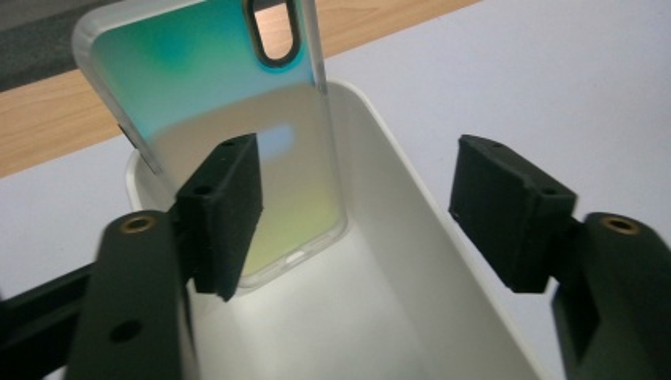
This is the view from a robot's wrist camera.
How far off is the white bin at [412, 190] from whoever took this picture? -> Maybe 13.5 centimetres.
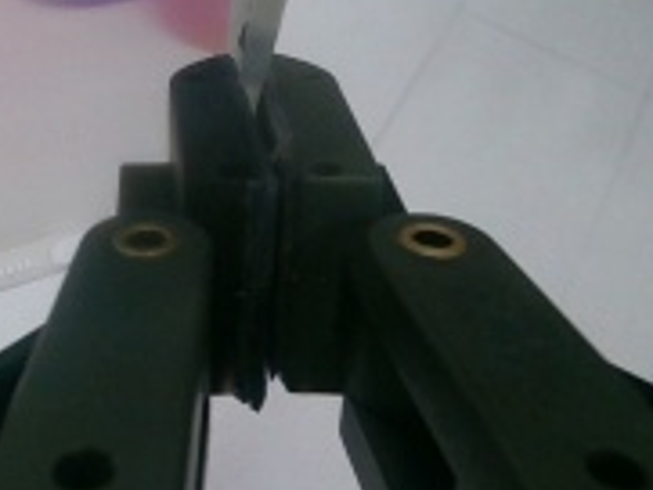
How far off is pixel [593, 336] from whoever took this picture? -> Maybe 31.3 centimetres.
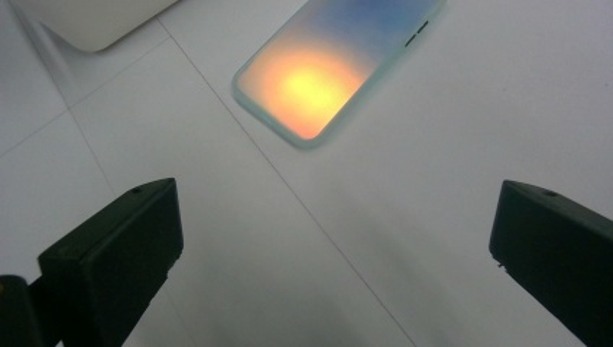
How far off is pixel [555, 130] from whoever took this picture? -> Maybe 17.5 centimetres.
